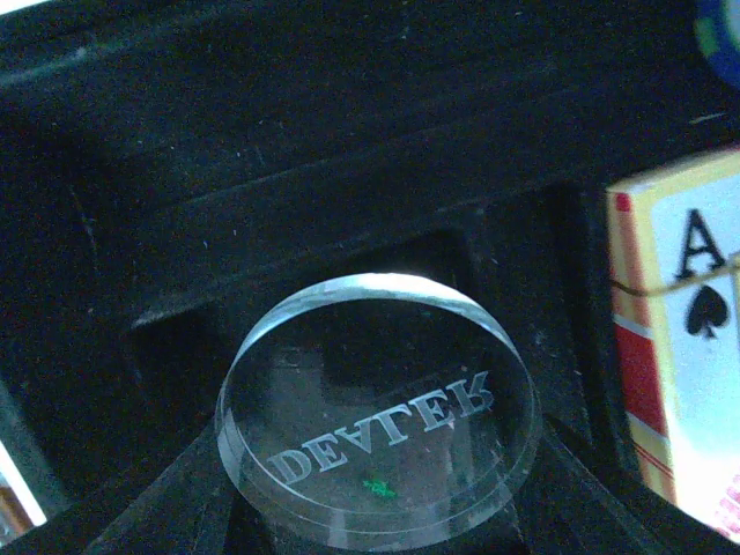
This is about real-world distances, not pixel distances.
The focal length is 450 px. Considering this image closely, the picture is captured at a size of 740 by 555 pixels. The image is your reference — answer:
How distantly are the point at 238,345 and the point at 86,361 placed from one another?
0.028 m

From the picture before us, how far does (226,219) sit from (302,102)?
2.7cm

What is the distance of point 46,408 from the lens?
0.072 m

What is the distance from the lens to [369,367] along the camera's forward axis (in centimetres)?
8.8

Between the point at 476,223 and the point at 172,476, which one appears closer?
the point at 172,476

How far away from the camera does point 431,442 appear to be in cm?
9.0

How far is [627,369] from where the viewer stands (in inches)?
4.04

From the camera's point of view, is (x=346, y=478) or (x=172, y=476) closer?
(x=172, y=476)

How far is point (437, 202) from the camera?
8.9cm

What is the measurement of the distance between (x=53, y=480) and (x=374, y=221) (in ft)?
0.226

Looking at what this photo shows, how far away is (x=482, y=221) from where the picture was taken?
0.297 feet

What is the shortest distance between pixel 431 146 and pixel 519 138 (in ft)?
0.058

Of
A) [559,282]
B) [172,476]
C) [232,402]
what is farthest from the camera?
[559,282]

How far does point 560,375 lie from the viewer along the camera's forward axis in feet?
0.365

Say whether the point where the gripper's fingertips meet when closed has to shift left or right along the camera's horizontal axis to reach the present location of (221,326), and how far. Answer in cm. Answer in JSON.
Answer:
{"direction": "left", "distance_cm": 3.3}

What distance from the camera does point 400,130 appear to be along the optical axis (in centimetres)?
9.1

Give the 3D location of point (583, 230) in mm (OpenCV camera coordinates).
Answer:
(44, -10, 93)

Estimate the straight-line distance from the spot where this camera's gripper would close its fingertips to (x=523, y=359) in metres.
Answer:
0.040

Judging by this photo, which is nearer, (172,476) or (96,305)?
(172,476)

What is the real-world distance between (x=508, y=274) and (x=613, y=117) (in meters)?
0.038

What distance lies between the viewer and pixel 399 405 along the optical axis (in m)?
0.090

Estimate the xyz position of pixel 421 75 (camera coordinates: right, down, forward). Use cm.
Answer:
(1.0, -4.0, 9.1)

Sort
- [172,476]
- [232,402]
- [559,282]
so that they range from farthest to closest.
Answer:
[559,282] > [232,402] > [172,476]

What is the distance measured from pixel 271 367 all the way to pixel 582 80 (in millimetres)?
86

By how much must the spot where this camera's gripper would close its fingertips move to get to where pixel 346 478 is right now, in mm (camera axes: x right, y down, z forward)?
(-6, 6, -5)

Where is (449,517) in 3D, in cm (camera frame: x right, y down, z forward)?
(1.5, 4.6, 8.7)
